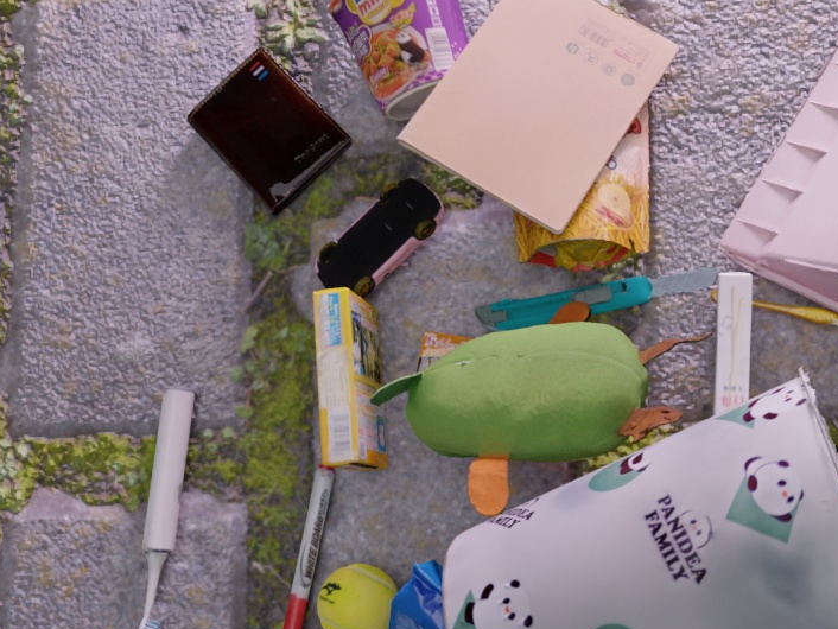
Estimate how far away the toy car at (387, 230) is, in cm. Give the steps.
Edges: (324, 287), (429, 187)
Physical size: about 12.3 cm
Size in pixels = sqrt((429 - 324)^2 + (287 - 187)^2) = 145 px
Focal length: about 1090 px
Depth = focal length * physical size / size in pixels = 1090 * 12.3 / 145 = 92.5 cm
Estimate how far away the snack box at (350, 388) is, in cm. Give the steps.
Edges: (345, 288), (353, 466)
Physical size: about 14.5 cm
Size in pixels = sqrt((353 - 345)^2 + (466 - 288)^2) = 178 px
Depth = focal length * physical size / size in pixels = 1090 * 14.5 / 178 = 88.8 cm
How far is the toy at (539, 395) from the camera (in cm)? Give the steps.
Edges: (371, 399), (708, 335)
Physical size: about 25.4 cm
Size in pixels = sqrt((708 - 371)^2 + (399 - 335)^2) = 343 px
Depth = focal length * physical size / size in pixels = 1090 * 25.4 / 343 = 80.7 cm
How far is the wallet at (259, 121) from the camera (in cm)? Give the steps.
Edges: (222, 82), (314, 180)
Physical size: about 11.9 cm
Size in pixels = sqrt((314 - 222)^2 + (180 - 82)^2) = 134 px
Depth = focal length * physical size / size in pixels = 1090 * 11.9 / 134 = 96.8 cm
